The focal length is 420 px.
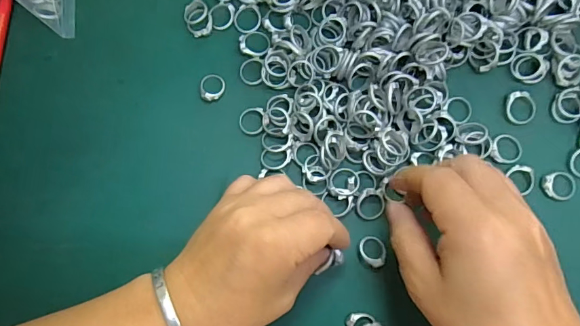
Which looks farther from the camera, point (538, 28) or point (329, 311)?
point (538, 28)

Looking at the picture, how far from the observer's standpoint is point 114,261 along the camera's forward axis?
29.5 cm

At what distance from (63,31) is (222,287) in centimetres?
24.3

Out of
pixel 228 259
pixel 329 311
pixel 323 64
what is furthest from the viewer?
pixel 323 64

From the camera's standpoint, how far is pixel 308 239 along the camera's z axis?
0.746ft

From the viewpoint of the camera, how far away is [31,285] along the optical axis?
0.284m

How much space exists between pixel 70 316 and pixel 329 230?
15.6cm

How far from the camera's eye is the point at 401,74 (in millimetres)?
317

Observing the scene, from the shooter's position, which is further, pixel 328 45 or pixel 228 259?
pixel 328 45

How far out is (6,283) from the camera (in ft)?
0.922

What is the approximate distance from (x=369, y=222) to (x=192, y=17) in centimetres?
20.4

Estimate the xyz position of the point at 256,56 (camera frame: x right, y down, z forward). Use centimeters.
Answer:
(-2.7, -7.9, 32.2)

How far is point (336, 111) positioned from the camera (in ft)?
1.014

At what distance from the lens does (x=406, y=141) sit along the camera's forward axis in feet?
1.026

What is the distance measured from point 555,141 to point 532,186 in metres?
0.038

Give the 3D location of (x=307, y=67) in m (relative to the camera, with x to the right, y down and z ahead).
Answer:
(0.011, -0.070, 0.322)

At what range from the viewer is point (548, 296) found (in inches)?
8.42

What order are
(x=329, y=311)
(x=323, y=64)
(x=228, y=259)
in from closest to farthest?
1. (x=228, y=259)
2. (x=329, y=311)
3. (x=323, y=64)

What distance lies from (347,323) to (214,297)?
4.42 inches

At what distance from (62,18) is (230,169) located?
0.178m

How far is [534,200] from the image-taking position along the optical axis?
12.52 inches

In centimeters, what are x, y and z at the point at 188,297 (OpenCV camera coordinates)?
(-5.5, 7.3, 21.7)

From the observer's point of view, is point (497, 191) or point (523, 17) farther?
point (523, 17)
